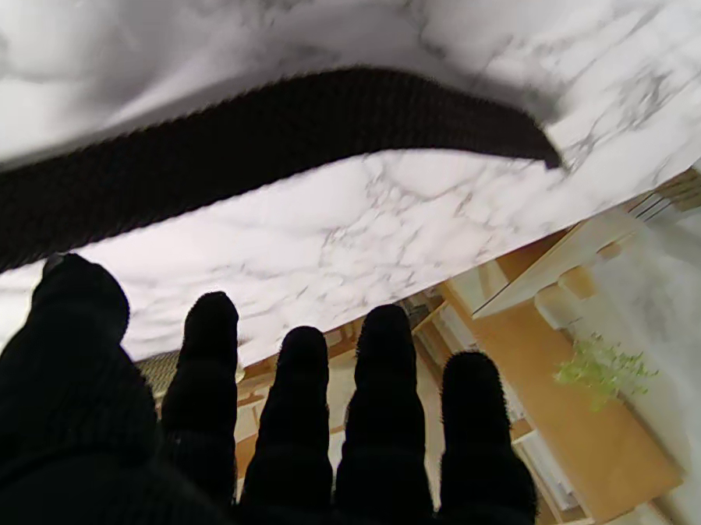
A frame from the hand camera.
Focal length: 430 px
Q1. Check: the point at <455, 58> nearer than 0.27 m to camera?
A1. yes

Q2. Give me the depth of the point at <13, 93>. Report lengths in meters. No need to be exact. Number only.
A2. 0.10

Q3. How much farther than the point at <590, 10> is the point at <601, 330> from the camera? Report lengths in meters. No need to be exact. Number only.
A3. 0.65

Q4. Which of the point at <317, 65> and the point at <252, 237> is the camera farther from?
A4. point at <252, 237>

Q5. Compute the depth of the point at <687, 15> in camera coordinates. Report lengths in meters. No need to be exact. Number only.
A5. 0.21

